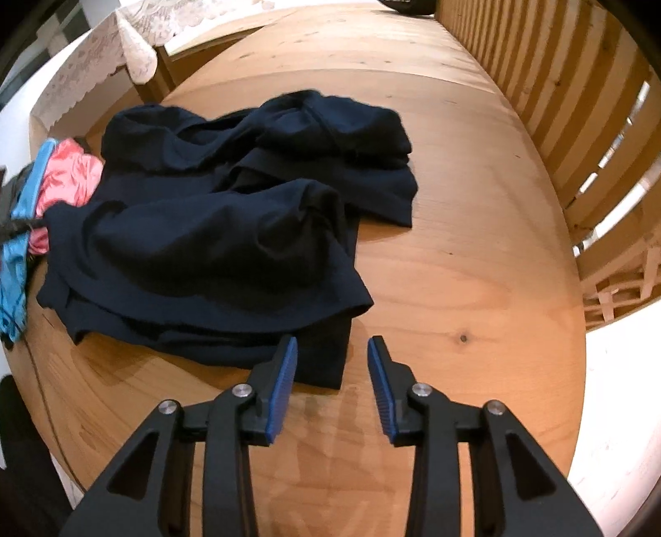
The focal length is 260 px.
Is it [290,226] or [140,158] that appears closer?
[290,226]

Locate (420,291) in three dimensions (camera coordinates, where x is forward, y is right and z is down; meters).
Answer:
(0.168, 0.062, 0.016)

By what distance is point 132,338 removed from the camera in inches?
6.11

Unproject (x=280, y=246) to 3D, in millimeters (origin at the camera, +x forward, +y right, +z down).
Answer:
(142, -28, -13)

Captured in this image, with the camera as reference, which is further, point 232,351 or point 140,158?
point 140,158

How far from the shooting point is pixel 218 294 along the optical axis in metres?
0.158

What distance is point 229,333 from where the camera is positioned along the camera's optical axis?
0.491 feet

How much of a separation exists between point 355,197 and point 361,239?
0.032m

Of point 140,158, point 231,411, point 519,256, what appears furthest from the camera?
point 140,158

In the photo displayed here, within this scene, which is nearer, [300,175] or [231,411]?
[231,411]

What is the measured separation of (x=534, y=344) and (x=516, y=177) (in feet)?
0.560

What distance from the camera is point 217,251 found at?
14.4cm

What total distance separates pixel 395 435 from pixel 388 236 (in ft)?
0.484

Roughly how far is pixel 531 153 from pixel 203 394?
0.419m

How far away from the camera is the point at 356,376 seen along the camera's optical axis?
15.0 centimetres

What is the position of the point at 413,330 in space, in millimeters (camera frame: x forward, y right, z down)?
(158, 54, 40)

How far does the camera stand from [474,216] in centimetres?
18.9

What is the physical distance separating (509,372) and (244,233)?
19.6 centimetres

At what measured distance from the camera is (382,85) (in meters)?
0.290

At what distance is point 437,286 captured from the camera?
169 mm

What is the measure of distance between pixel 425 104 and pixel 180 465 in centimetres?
38.0

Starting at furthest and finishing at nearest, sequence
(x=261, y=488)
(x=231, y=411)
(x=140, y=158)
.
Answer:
1. (x=140, y=158)
2. (x=261, y=488)
3. (x=231, y=411)

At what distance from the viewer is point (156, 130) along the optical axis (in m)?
0.246
